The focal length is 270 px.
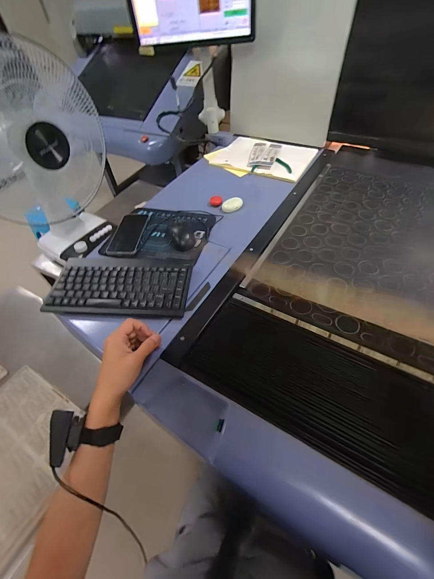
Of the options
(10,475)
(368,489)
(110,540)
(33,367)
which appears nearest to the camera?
(368,489)

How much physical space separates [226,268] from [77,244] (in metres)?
0.708

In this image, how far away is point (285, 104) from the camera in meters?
0.934

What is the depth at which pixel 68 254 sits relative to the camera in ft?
3.460

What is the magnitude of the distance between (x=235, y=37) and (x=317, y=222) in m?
0.630

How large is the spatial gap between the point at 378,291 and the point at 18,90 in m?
1.097

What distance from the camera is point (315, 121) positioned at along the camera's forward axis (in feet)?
3.023

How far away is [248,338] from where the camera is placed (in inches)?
19.69

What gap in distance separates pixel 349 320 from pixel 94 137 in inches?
40.56

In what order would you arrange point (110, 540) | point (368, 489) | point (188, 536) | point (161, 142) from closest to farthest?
point (368, 489), point (188, 536), point (110, 540), point (161, 142)

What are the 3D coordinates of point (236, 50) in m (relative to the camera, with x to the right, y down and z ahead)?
(0.065, -0.797, 0.902)

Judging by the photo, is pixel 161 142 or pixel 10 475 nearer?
pixel 10 475

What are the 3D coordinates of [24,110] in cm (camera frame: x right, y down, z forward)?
(-58.7, -54.7, 82.4)

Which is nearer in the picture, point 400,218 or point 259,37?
point 400,218

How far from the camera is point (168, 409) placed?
1.441 ft

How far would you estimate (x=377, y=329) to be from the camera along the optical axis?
1.599 ft

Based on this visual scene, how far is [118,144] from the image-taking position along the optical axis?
1.615 metres

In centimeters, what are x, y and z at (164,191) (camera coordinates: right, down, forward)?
(-16.5, -30.8, 84.7)

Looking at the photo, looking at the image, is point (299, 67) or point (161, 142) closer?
point (299, 67)

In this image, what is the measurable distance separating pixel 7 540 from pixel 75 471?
366mm

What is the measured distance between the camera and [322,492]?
0.443 m

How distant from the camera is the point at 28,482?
580 millimetres

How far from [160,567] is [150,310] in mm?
448
